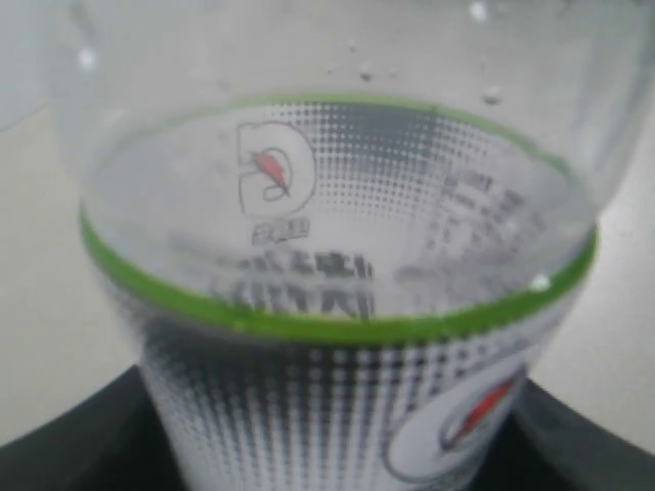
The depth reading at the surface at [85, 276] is 26.9 centimetres.
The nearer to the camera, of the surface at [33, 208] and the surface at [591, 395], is the surface at [591, 395].
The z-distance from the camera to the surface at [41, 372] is 22.1 centimetres.
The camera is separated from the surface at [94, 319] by 24.4 centimetres.
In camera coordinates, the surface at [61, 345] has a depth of 23.3 centimetres.
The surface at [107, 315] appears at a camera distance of 24.5 centimetres.
